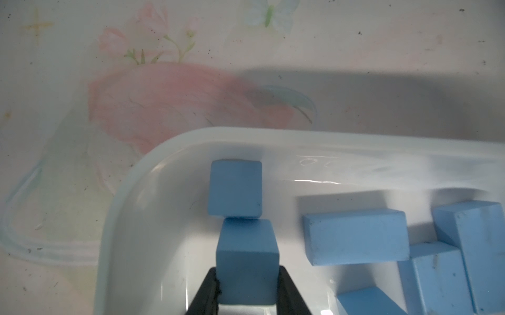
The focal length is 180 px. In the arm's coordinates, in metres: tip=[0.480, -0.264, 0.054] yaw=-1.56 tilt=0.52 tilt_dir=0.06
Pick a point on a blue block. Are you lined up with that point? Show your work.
Blue block: pixel (363, 236)
Where the gripper would land: (247, 268)
Offset right in the picture ≈ 0.073 m
Offset up in the picture ≈ 0.010 m
Picture right, in the arm's axes = (cos(yaw), sin(yaw)) = (cos(-1.56), sin(-1.56)) = (0.011, -1.000)
Picture up, in the arm's axes = (-sin(yaw), cos(yaw)) = (1.000, 0.011)
Move = offset right * picture right + offset up * picture up = 0.073 * (0.011, -1.000) + 0.010 * (1.000, 0.011) = (0.011, -0.073) m
Target = tip + move = (0.480, -0.264) + (0.011, -0.073) = (0.491, -0.337) m
Distance to move = sqrt(0.011^2 + (-0.073)^2) = 0.074 m
Lined up (within 0.02 m)? 0.074 >= 0.02, so no
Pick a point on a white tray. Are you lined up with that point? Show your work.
White tray: pixel (409, 187)
Where the gripper would land: (247, 268)
Offset right in the picture ≈ 0.109 m
Offset up in the picture ≈ 0.039 m
Picture right, in the arm's axes = (cos(yaw), sin(yaw)) = (cos(-1.56), sin(-1.56)) = (0.011, -1.000)
Picture up, in the arm's axes = (-sin(yaw), cos(yaw)) = (1.000, 0.011)
Move = offset right * picture right + offset up * picture up = 0.109 * (0.011, -1.000) + 0.039 * (1.000, 0.011) = (0.040, -0.109) m
Target = tip + move = (0.480, -0.264) + (0.040, -0.109) = (0.520, -0.373) m
Distance to move = sqrt(0.040^2 + (-0.109)^2) = 0.116 m
Lined up (within 0.02 m)? 0.116 >= 0.02, so no
